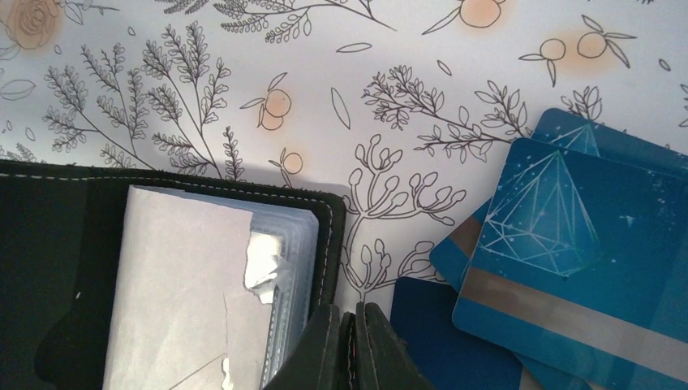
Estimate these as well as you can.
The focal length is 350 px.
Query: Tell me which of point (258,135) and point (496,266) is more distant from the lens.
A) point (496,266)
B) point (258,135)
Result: B
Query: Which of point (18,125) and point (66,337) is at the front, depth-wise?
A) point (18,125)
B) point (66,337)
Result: B
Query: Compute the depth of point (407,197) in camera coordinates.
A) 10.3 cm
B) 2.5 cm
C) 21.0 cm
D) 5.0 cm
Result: A
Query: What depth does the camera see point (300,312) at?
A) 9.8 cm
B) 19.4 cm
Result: A
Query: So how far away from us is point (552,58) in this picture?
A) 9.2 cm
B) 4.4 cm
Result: A
